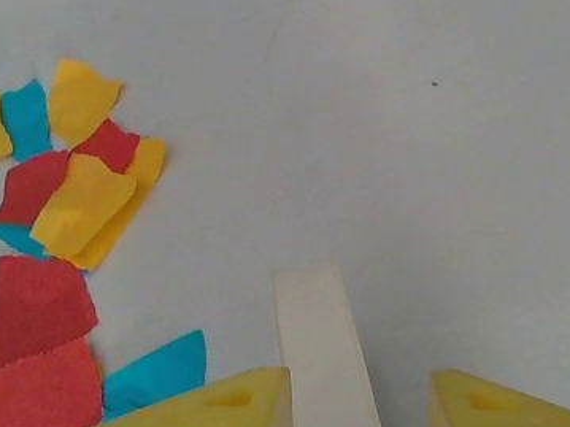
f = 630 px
Query: is the camera less than 5.3 inches away from the blade at (x=326, y=351)
Result: No
Query: Is point (x=86, y=150) nearer to the point the photo was taken from than point (x=542, y=380)?
Result: No
Query: Need depth of point (x=300, y=135) from the camera. [inches] Just the number.
Result: 13.0
Query: what's the real distance the blade at (x=326, y=351) to point (x=423, y=26)
[inches] Just the number.
Result: 9.2
Query: Depth of point (x=208, y=159) from the viewer? [inches] Just the number.
Result: 13.2
Query: Estimate the distance from the camera to point (x=535, y=50). [inches] Just the number.
Result: 12.7
Query: From where this photo was taken, how far away is point (x=423, y=26)? [inches] Just the number.
Result: 13.5
Query: At what distance from the camera does point (x=350, y=276) appear? [inches] Just the number.
Result: 11.6
